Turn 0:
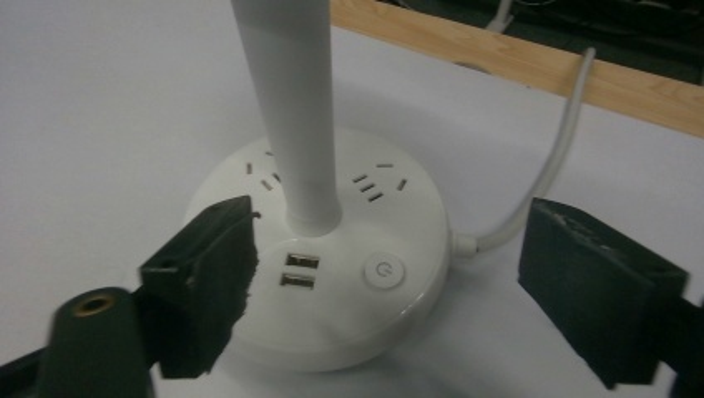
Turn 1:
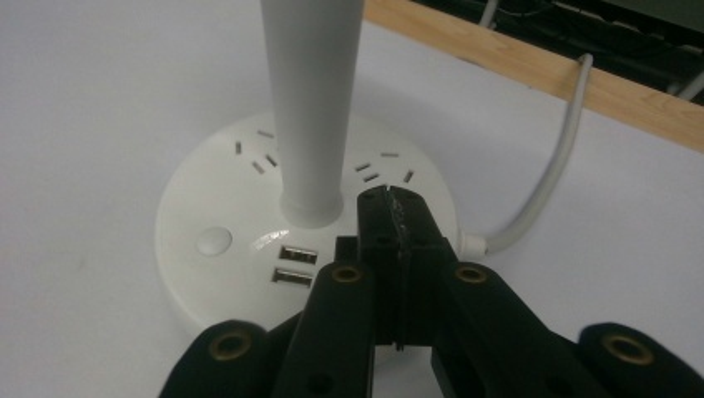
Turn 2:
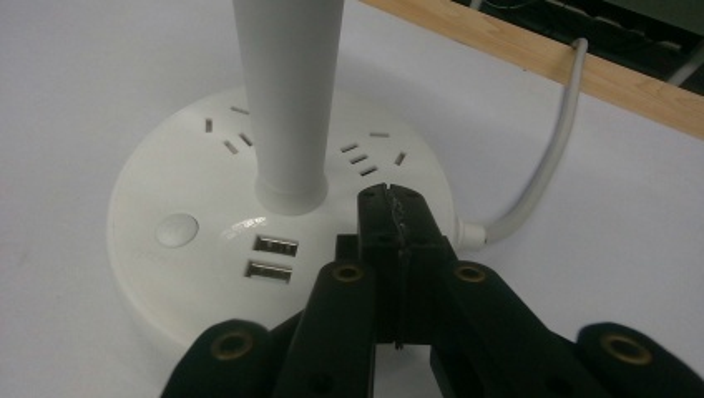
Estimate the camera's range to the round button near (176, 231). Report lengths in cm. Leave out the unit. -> 10.9
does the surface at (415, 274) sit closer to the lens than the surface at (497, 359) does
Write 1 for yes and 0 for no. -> 0
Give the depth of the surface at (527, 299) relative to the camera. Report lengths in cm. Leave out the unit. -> 14.3
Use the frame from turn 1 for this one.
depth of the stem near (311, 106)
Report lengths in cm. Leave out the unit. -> 9.3
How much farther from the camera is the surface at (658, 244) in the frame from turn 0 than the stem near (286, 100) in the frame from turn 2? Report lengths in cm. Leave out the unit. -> 9.7
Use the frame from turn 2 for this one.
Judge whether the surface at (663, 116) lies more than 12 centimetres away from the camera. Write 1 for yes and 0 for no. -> 1
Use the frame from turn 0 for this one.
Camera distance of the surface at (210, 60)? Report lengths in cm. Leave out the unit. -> 27.8
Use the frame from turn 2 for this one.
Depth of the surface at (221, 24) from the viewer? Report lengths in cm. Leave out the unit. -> 22.5
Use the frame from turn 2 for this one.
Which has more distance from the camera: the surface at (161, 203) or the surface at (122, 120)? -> surface at (122, 120)
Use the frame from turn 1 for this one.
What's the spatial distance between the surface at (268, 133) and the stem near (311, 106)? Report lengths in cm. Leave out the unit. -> 7.1
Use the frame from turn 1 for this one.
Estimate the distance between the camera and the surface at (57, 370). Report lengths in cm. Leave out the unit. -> 12.5
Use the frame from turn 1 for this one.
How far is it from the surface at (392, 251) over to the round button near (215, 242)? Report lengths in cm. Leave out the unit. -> 7.4
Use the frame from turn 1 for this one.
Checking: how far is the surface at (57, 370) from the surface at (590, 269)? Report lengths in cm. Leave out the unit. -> 22.1
